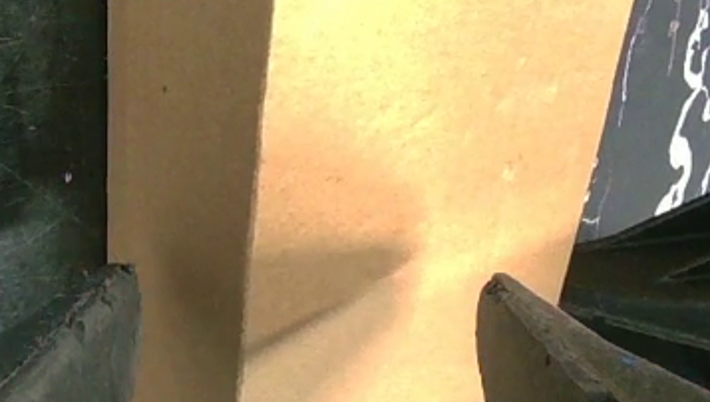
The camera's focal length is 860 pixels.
> How far would I have to move to get from the spot at (583, 271) to the spot at (142, 150) in a straight line? Measure in inches.
Best guess: 4.9 inches.
> How far would I have to move to get from the spot at (14, 317) to the spot at (86, 285) in a straight line? Measure in inches.
Best guess: 1.8 inches.
> How far would I have to move to get from the spot at (102, 180) to the spot at (277, 94) in a straight line? Measure in inches.
Best guess: 2.5 inches.
> The spot at (102, 180) is it farther from camera than the spot at (277, 94)? Return a boolean.
true
